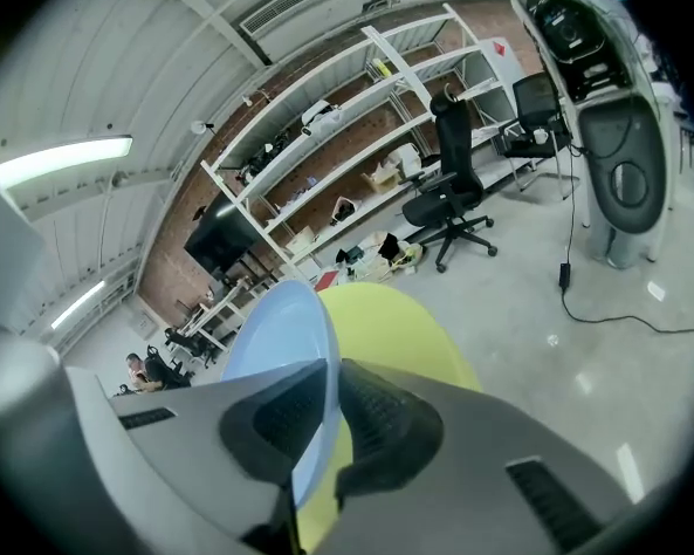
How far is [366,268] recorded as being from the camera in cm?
174.6

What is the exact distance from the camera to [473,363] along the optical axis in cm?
69.4

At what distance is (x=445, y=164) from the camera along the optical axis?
44.78 inches

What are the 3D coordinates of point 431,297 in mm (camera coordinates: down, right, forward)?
(141, 576, 1148)

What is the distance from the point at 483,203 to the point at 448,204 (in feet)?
3.046

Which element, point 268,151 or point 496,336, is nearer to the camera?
point 496,336

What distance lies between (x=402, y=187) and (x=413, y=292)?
92.5 centimetres

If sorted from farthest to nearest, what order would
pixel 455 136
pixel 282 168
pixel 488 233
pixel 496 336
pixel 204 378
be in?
1. pixel 204 378
2. pixel 282 168
3. pixel 488 233
4. pixel 455 136
5. pixel 496 336

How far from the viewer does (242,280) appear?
2.523 metres

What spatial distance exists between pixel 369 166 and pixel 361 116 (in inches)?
23.19

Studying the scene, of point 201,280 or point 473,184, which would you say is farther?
point 201,280

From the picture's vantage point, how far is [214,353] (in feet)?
10.253

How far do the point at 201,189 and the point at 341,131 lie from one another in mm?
2080

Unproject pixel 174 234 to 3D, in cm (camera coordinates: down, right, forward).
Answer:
(-73.5, -296.1, 224.0)

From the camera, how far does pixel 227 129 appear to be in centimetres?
156.7

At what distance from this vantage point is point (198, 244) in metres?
1.880

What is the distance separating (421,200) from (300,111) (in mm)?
1650

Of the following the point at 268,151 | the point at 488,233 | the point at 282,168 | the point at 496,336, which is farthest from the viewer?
the point at 282,168

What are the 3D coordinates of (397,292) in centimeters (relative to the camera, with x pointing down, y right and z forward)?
(2.6, 9.0, 31.2)

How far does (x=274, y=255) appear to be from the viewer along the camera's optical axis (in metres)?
2.504

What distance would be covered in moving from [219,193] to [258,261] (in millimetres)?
979

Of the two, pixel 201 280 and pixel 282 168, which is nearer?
pixel 282 168

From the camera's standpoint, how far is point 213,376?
237.1 cm
